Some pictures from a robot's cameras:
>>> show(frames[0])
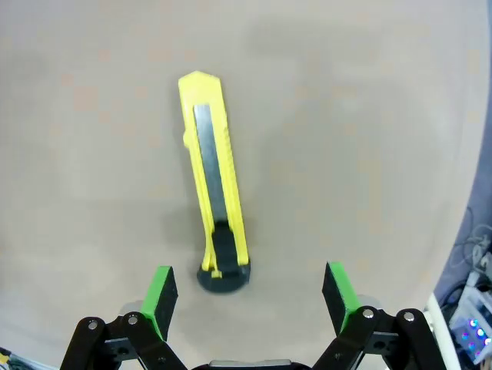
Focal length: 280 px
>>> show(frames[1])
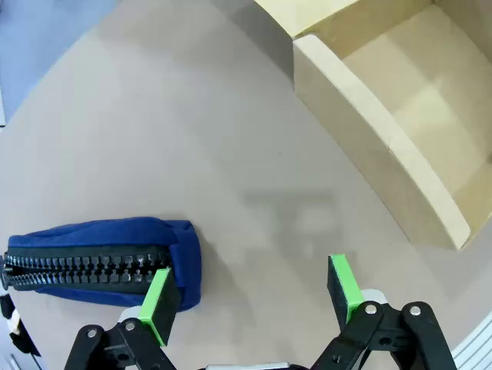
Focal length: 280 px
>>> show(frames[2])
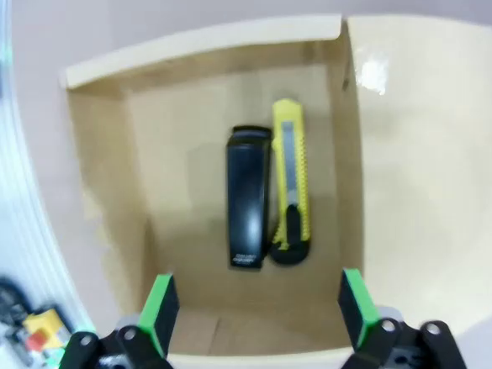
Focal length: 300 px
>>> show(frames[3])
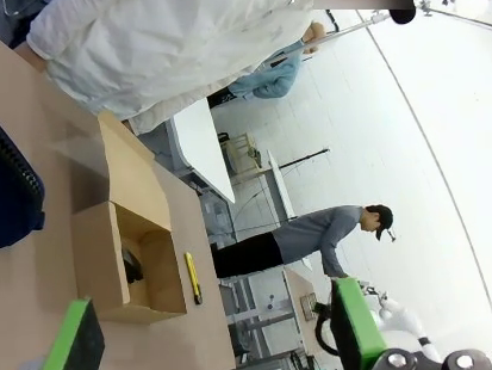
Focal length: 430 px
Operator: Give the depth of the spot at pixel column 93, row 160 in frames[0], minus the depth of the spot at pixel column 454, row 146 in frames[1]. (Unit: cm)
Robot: -6.3cm
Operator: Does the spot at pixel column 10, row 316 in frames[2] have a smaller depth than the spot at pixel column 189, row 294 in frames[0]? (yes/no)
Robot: no
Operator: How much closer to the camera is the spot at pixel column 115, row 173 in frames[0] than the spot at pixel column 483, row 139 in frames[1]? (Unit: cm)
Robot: 5.3cm
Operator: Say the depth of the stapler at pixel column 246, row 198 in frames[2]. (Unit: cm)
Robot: about 23.4cm
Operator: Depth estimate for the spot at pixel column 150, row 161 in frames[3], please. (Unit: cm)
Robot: about 97.1cm
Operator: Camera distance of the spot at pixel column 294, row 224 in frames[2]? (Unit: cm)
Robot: about 25.8cm
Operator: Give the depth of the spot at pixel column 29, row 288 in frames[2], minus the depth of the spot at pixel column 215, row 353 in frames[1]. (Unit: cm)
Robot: 27.7cm
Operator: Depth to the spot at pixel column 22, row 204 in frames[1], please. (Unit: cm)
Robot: about 29.7cm
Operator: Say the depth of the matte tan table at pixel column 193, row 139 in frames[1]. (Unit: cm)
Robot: about 26.7cm
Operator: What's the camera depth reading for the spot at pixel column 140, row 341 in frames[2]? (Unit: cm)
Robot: about 9.5cm
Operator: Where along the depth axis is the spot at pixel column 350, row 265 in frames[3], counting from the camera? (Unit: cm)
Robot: about 426.2cm
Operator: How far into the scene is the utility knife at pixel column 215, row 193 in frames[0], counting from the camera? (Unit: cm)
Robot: about 16.8cm
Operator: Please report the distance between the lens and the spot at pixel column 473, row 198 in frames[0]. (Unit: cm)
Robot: about 115.8cm
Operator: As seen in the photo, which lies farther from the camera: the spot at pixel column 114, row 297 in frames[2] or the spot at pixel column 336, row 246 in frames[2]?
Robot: the spot at pixel column 336, row 246 in frames[2]
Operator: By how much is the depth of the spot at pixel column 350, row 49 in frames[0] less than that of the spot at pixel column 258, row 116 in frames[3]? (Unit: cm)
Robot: 484.6cm
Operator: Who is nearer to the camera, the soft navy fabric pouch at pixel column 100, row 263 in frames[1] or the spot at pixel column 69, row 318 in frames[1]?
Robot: the soft navy fabric pouch at pixel column 100, row 263 in frames[1]
